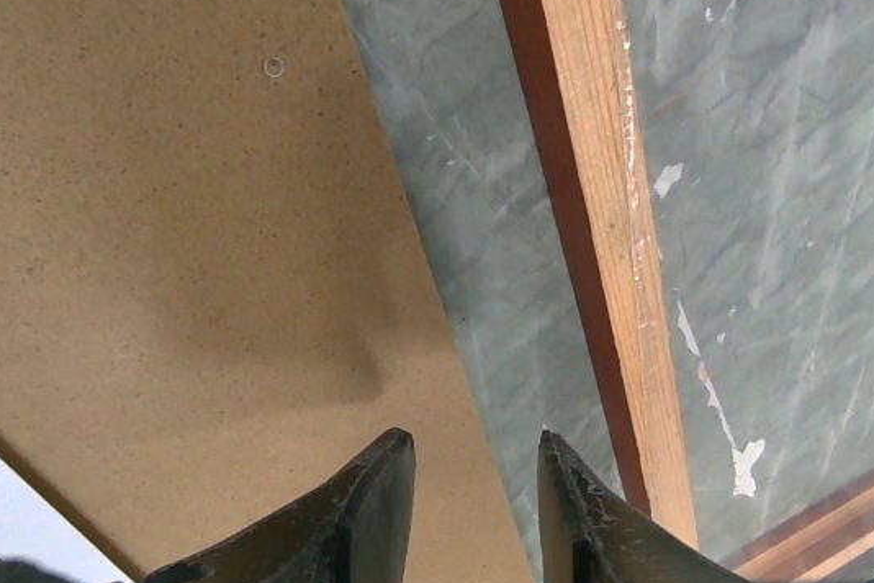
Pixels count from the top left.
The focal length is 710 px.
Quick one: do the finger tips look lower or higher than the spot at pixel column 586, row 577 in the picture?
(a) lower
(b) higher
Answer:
b
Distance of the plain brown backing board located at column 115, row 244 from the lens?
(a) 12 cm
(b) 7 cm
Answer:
a
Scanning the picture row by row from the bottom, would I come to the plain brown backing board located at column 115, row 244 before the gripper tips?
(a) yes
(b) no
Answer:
b
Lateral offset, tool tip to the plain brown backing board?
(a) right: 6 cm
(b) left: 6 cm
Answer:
b
